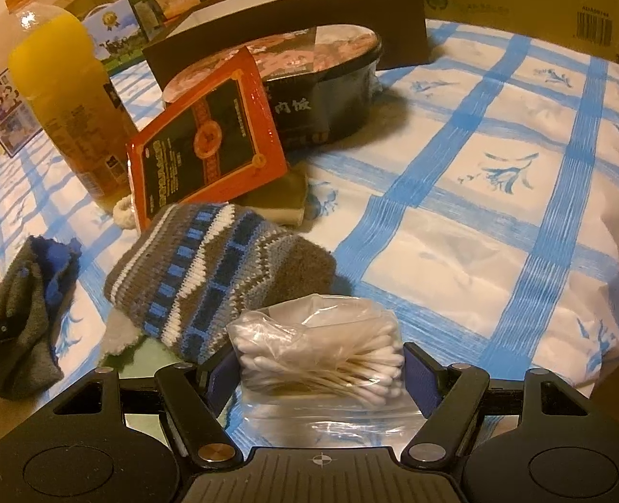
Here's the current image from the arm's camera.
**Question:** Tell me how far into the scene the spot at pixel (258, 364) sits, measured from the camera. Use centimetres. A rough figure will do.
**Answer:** 13 centimetres

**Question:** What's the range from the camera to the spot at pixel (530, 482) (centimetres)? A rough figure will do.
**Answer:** 4 centimetres

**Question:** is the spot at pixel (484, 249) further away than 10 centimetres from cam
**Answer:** Yes

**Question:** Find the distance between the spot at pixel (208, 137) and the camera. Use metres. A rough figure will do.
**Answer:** 0.26 metres

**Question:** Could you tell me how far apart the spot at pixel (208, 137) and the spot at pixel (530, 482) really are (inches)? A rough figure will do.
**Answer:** 11 inches

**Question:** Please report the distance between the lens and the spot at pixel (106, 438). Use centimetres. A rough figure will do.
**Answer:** 5 centimetres

